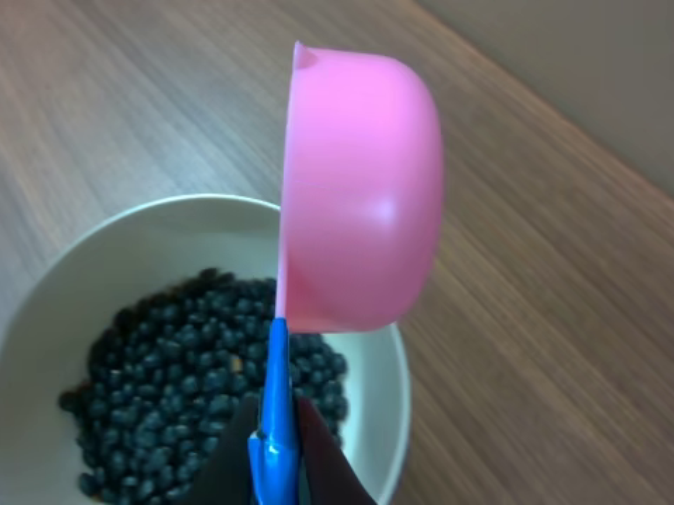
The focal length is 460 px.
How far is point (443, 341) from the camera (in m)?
0.282
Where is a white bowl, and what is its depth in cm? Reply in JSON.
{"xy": [186, 233], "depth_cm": 23.0}
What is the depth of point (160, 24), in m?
0.415
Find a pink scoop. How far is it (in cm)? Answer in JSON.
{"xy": [362, 162], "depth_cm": 10.2}
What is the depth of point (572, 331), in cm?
28.1
